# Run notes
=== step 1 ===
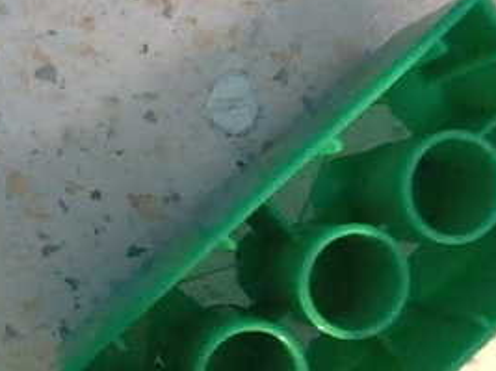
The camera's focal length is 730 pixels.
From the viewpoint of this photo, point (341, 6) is 10.8 centimeters away.
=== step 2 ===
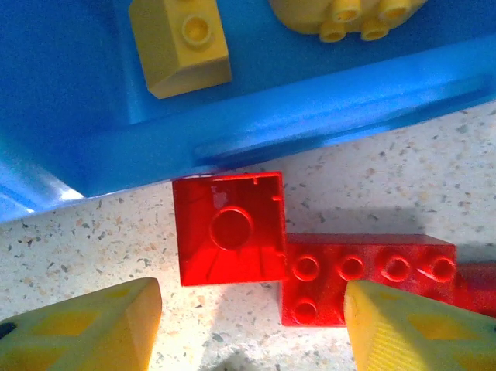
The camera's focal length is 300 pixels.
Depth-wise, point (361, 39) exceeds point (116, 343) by 5.6 centimeters.
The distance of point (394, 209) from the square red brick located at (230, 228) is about 7.8 centimeters.
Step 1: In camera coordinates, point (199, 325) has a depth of 8.2 centimeters.
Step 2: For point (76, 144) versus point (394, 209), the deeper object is point (394, 209).
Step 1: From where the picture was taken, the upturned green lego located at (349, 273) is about 8.7 centimeters away.
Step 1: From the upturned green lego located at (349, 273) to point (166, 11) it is 4.3 centimeters.
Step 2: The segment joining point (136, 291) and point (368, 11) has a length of 11.4 centimeters.
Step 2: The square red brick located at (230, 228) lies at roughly 8.9 centimeters from the camera.
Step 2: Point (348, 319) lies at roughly 9.0 centimeters from the camera.
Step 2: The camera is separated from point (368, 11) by 10.2 centimeters.
